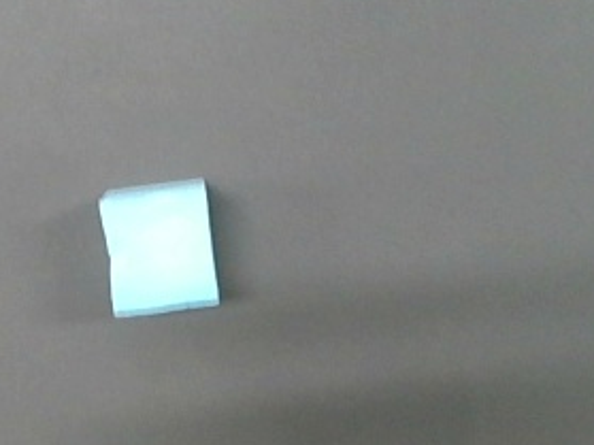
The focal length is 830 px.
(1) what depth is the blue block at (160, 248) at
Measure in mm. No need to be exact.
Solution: 441 mm.
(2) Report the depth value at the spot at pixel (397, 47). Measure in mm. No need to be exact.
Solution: 501 mm.
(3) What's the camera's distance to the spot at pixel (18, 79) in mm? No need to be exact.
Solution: 472 mm.
